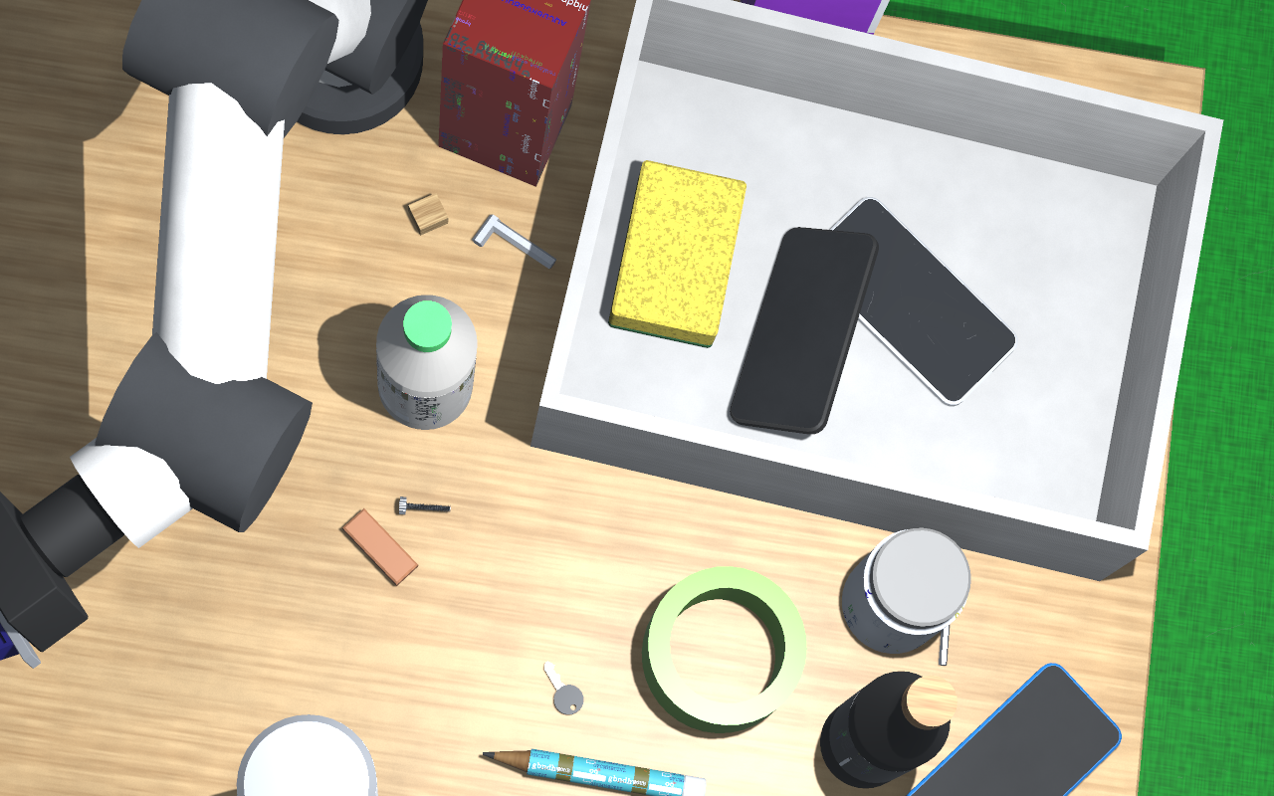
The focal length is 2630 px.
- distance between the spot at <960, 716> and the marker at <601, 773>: 0.25 meters
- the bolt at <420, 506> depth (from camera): 1.76 meters
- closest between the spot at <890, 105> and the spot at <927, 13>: the spot at <890, 105>
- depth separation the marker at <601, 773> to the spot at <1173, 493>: 0.90 meters
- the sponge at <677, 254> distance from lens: 1.79 meters
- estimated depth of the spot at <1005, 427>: 1.82 meters
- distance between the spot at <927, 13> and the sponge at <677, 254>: 1.01 meters
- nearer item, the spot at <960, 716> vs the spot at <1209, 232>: the spot at <960, 716>
